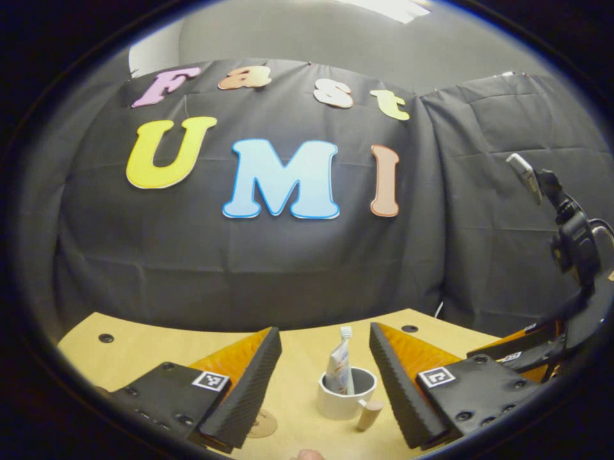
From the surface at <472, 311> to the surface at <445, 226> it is 589 mm.
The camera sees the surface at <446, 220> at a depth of 999 mm.
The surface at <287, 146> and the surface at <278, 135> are 76 mm apart.
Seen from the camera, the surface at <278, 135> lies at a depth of 794 mm.
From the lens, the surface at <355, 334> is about 577 mm away.
